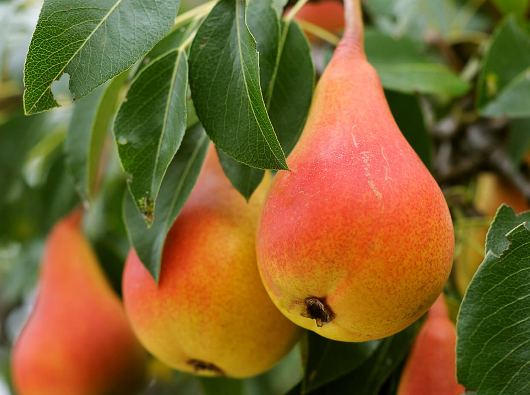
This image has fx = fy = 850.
need distance the surface at (171,111) to the green leaf at (280,94)
Answer in a sentence.

The 3D distance between the surface at (171,111) and the green leaf at (280,94) comes to 4 centimeters.

need distance the pear at (210,287) to the surface at (221,105)
Answer in a sentence.

The 3D distance between the pear at (210,287) and the surface at (221,105) comes to 6 centimeters.

need distance the surface at (492,303) to the surface at (228,241)
Answer in a sentence.

The 3D distance between the surface at (492,303) and the surface at (228,241) comes to 9 centimeters.

Estimate how far from the lens the pear at (210,287) is. Answer in a sentence.

The camera sees the pear at (210,287) at a depth of 30 centimeters.

What's the camera's distance to the surface at (228,241)? Answer in a sentence.

In this image, the depth of the surface at (228,241) is roughly 30 centimeters.

